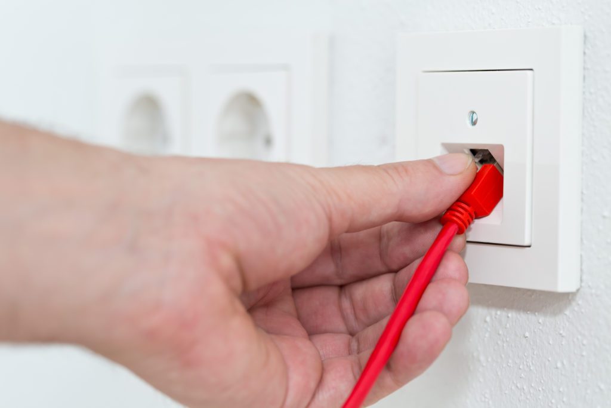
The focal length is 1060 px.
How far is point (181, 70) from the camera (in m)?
0.454
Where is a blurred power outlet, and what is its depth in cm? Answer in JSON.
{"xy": [266, 99], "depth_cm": 42.4}
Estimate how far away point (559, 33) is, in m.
0.332
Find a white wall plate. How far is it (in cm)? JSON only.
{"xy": [514, 123], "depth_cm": 34.2}
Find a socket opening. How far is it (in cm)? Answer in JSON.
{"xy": [480, 159], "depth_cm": 36.1}
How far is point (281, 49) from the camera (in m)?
0.419
